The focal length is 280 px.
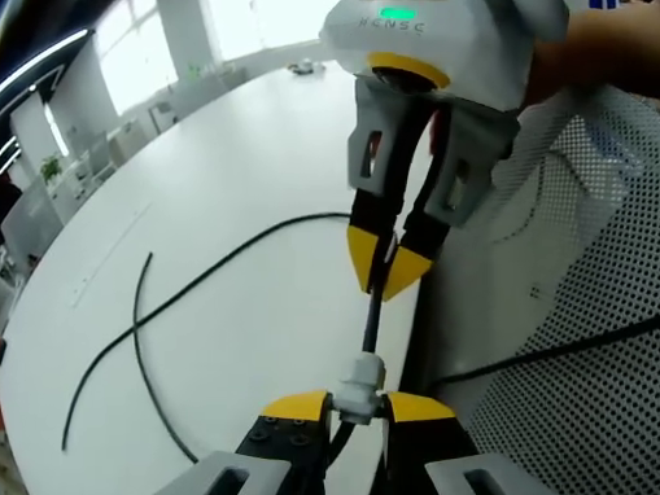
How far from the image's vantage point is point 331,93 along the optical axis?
83.1 cm

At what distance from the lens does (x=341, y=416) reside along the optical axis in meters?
0.101

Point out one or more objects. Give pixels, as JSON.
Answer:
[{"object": "white cable gland", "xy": [361, 388]}]

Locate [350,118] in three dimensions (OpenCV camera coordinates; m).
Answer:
(0.045, -0.316, 0.616)

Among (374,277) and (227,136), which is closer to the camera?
(374,277)

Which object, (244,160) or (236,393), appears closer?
(236,393)

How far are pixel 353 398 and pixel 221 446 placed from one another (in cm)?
17.2

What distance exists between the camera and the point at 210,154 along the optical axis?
62.9cm

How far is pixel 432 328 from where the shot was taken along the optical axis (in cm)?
23.4

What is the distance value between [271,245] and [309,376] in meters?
0.176

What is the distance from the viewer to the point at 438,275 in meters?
0.267

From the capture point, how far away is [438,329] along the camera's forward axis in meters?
0.230

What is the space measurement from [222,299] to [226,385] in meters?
0.103

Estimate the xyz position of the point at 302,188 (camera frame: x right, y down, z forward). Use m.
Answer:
(-0.043, -0.092, 0.421)

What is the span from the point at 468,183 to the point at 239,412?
9.63 inches

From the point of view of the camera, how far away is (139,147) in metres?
2.525

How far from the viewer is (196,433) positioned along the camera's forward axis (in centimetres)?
18.8
